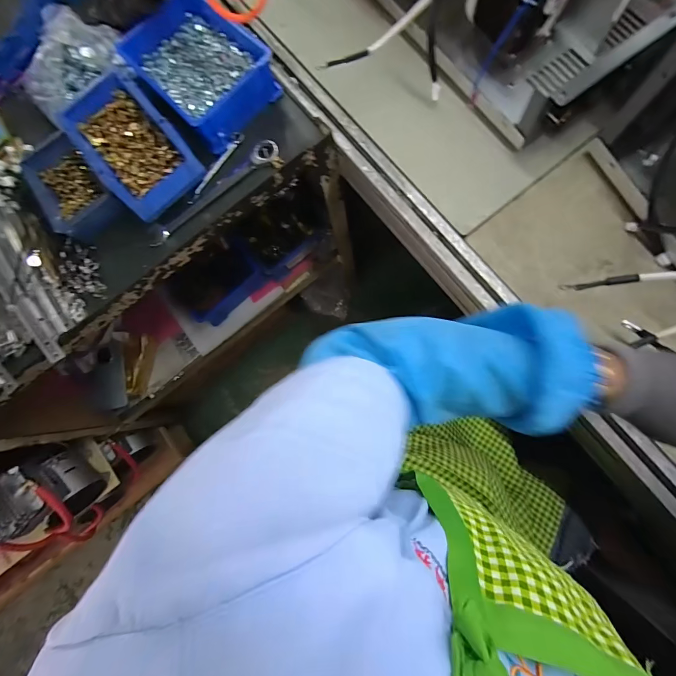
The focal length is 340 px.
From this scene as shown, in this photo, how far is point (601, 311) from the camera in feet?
1.41

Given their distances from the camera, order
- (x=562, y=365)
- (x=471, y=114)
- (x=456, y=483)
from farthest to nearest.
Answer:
(x=471, y=114) → (x=456, y=483) → (x=562, y=365)

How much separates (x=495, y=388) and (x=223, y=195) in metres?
0.46

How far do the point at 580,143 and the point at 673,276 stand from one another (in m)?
0.22

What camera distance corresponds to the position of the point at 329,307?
1.19 m

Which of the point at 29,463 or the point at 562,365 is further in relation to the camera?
the point at 29,463

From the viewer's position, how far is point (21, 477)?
701mm

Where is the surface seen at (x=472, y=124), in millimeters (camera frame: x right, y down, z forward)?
(192, -305, 489)

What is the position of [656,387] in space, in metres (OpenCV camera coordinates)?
(0.245, 0.038, 0.264)

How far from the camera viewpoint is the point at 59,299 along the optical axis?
0.50 metres

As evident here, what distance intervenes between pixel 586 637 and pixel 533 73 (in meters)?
0.62

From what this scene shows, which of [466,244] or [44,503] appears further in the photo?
[44,503]

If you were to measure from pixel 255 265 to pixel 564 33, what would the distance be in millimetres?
690

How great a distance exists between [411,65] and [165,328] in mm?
798

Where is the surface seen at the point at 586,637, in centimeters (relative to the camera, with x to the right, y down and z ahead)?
(12.8, 15.4, 17.6)

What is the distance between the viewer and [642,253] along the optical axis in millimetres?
431

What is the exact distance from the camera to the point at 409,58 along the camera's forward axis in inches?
20.05

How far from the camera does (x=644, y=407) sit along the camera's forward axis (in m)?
0.27

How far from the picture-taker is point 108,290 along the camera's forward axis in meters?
0.51

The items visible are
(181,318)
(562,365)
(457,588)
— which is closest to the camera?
(457,588)

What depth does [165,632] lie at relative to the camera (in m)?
0.10

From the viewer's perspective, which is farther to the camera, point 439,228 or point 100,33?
point 100,33

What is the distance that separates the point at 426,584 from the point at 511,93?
23.31 inches
